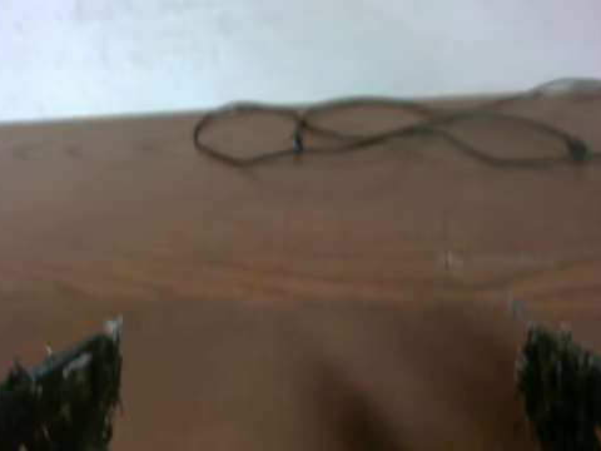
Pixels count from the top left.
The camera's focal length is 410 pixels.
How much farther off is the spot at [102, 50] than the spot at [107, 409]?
The spot at [102, 50] sits 18.5 inches further back.
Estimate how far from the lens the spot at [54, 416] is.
Around 3.0 inches.
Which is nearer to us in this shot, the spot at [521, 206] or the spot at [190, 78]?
The spot at [521, 206] is in front.
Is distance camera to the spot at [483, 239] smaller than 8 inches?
No.
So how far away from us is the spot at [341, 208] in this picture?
Roughly 14.6 inches from the viewpoint.
